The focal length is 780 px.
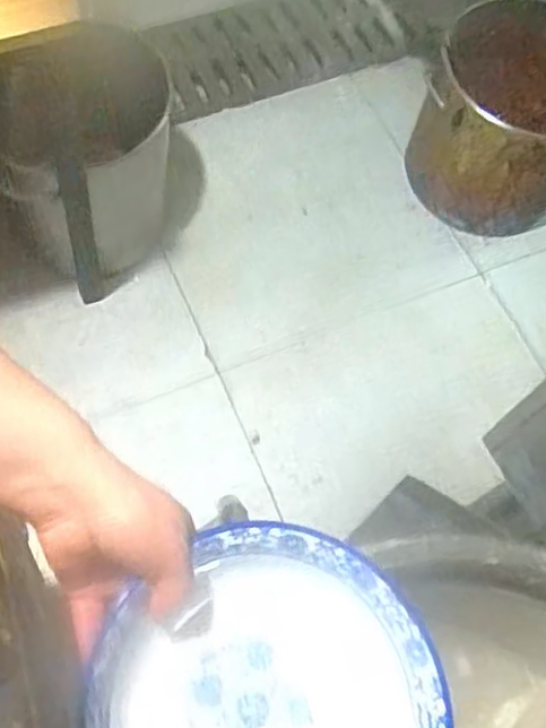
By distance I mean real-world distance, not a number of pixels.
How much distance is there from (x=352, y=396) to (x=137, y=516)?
3.843 ft

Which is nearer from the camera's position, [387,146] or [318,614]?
[318,614]

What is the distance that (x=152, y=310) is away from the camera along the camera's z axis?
152.0cm

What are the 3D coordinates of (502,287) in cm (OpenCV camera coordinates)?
(48.5, -17.0, 169.4)

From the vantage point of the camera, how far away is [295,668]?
53.6cm

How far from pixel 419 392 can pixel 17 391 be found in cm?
130.0

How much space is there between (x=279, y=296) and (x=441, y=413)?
1.369ft

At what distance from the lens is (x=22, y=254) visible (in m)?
1.420

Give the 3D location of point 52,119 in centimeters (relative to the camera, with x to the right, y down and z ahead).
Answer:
(-35.3, -39.3, 119.3)

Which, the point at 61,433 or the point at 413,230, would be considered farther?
the point at 413,230

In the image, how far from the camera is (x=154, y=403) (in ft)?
4.773

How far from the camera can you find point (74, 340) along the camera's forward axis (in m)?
1.467

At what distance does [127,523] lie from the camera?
450 millimetres

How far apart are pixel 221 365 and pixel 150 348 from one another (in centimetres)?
13.7

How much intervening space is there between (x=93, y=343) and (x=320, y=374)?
44.7 centimetres

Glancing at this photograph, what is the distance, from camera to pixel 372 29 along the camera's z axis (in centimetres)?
190.4

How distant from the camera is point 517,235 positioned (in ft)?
5.574

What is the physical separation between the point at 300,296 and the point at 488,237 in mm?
449

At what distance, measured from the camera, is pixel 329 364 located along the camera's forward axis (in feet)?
5.166

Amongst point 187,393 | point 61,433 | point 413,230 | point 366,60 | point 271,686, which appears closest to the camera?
point 61,433

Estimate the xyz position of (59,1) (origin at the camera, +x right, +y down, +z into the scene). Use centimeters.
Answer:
(-25.6, -43.4, 87.3)

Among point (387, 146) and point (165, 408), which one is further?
point (387, 146)

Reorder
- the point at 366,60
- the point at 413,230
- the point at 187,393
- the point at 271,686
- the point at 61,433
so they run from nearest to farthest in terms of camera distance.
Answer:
the point at 61,433, the point at 271,686, the point at 187,393, the point at 413,230, the point at 366,60
